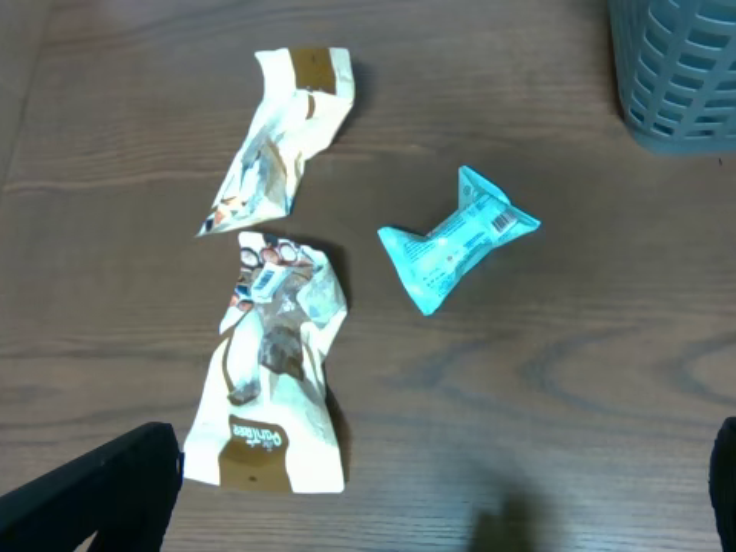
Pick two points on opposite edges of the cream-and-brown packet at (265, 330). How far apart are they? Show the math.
True size ≈ 22.1 cm
Endpoints: (263, 489), (267, 234)
Size in the image = √((267 - 263)² + (489 - 234)²) = 255 px
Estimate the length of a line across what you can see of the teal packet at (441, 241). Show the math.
True size ≈ 11.4 cm
Endpoints: (399, 276), (502, 193)
Size in the image = √((502 - 399)² + (276 - 193)²) = 132 px
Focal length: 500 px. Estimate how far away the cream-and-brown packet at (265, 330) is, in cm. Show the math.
Depth = focal length × true size / size in the image = 500 × 22.1 / 255 = 43.3 cm
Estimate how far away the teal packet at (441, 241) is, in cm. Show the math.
Depth = focal length × true size / size in the image = 500 × 11.4 / 132 = 43.2 cm
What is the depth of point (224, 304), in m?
0.48
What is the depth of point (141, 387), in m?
0.47
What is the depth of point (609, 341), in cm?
41.0
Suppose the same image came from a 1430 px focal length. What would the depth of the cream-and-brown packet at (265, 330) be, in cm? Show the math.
Depth = focal length × true size / size in the image = 1430 × 22.1 / 255 = 123.9 cm
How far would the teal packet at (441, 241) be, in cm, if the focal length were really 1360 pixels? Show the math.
Depth = focal length × true size / size in the image = 1360 × 11.4 / 132 = 117.5 cm
